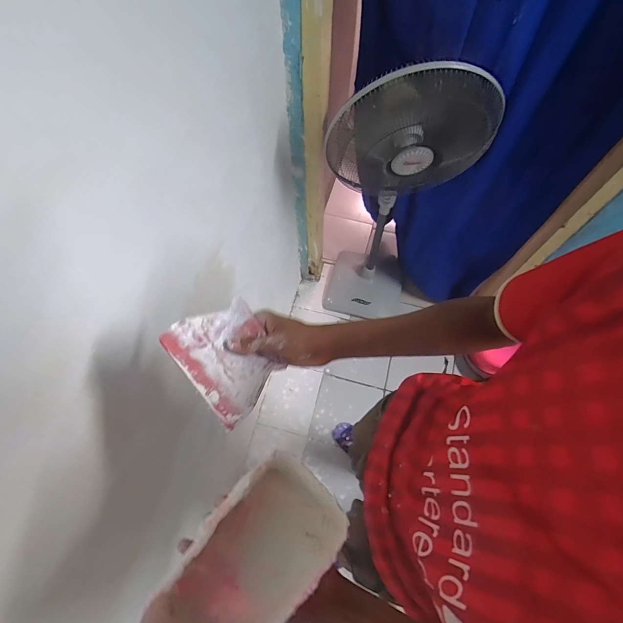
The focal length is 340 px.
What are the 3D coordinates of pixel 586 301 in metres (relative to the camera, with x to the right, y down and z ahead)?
(0.194, -0.007, 0.243)

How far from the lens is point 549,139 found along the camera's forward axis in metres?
1.195

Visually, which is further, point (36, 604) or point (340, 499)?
point (340, 499)

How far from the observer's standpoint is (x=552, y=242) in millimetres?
1325

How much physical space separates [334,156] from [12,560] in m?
1.328

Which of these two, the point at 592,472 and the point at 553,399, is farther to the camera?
the point at 553,399

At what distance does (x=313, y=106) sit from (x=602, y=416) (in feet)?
3.562

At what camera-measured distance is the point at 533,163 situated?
130.6 centimetres

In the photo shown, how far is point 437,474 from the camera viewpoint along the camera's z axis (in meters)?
0.347

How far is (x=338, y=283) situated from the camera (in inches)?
78.74

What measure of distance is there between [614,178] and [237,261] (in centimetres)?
151.0

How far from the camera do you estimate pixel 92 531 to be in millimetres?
913

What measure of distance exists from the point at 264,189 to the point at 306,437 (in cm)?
112.9

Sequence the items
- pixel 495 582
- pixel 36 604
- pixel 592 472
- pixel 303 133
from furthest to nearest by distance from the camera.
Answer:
pixel 303 133 → pixel 36 604 → pixel 495 582 → pixel 592 472

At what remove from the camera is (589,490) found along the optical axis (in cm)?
20.5

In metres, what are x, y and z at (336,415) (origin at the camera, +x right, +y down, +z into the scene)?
(0.119, 0.501, 1.647)

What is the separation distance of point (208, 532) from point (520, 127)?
1.363m

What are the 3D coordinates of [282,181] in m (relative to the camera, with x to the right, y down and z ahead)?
(-0.114, -0.518, 1.369)

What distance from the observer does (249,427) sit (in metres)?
1.587

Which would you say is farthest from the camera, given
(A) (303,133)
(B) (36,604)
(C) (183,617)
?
(A) (303,133)

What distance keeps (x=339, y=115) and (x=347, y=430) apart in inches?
51.56

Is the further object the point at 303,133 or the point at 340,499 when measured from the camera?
the point at 340,499

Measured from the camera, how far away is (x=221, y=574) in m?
0.378
